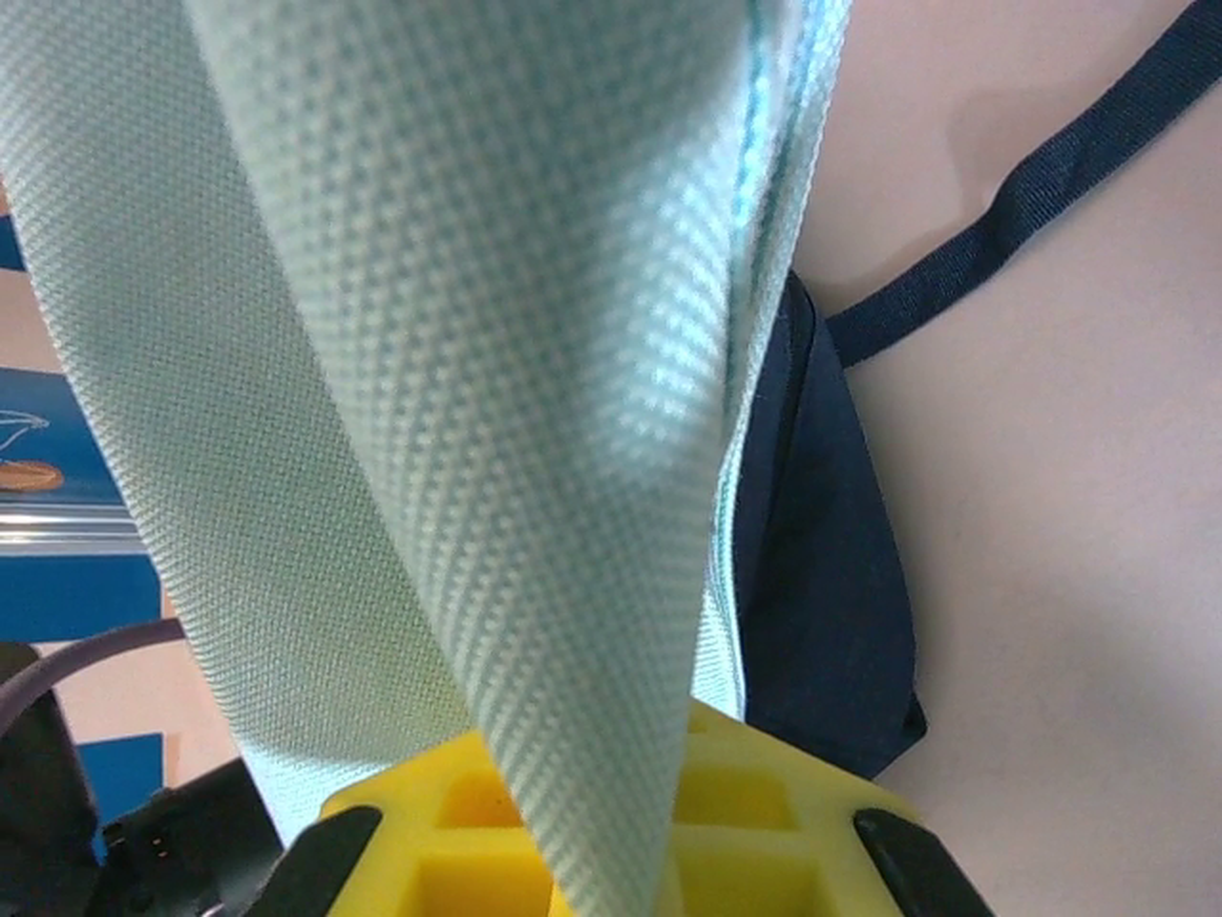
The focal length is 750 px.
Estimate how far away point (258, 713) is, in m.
0.097
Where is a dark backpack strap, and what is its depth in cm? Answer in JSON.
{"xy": [1032, 193], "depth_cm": 25.7}
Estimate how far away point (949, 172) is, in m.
0.286
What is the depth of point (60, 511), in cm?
79.9
